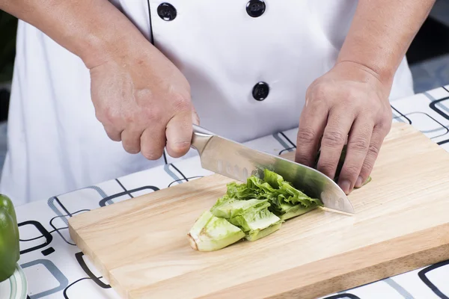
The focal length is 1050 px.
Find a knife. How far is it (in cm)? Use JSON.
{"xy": [260, 161], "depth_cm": 113.9}
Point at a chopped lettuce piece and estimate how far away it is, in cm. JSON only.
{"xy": [250, 212], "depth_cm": 109.4}
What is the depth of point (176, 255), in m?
1.073
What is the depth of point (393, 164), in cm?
120.1
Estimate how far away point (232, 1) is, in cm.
123.3
